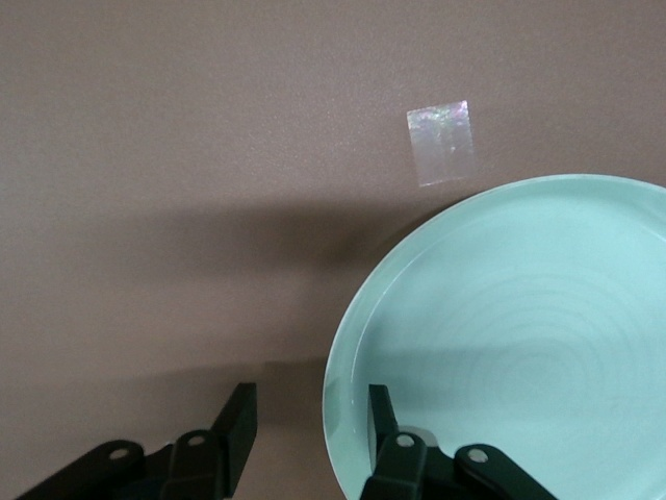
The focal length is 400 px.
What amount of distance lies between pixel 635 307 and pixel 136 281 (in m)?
0.211

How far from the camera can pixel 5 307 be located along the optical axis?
17.4cm

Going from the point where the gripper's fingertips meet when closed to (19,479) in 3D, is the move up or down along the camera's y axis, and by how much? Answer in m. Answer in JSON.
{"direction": "down", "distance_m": 0.043}

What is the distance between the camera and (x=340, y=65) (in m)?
0.155

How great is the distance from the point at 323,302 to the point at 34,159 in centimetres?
13.2

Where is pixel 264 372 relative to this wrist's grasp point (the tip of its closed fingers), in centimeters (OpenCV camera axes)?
(-2.1, -1.0, 1.3)

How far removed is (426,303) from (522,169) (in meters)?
0.067

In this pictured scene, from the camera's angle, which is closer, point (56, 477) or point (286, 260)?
point (56, 477)

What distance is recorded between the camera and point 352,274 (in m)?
0.170

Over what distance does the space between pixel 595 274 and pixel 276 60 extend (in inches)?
6.10

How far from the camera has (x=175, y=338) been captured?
0.575ft

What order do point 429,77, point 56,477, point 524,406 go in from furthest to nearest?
point 524,406 > point 429,77 > point 56,477

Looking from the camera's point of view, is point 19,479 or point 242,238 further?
point 19,479

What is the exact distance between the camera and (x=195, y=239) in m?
0.168

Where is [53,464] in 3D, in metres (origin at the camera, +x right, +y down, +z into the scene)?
(-0.132, 0.098, 0.187)

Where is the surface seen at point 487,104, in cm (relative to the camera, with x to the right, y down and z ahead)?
(5.9, -5.9, 15.7)

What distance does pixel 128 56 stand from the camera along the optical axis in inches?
6.14

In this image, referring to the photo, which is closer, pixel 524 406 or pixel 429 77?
pixel 429 77

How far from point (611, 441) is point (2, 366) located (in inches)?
10.78

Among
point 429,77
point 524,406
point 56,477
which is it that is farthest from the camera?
point 524,406

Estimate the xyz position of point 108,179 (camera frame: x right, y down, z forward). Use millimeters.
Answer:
(-93, -31, 164)

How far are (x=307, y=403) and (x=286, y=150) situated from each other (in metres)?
0.110

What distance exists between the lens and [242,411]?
0.141 m

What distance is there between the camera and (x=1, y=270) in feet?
0.562

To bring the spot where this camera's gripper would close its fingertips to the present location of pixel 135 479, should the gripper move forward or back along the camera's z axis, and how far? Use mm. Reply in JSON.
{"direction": "back", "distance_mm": 59}

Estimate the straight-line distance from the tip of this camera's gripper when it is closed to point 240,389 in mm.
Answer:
30

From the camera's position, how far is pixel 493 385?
0.175m
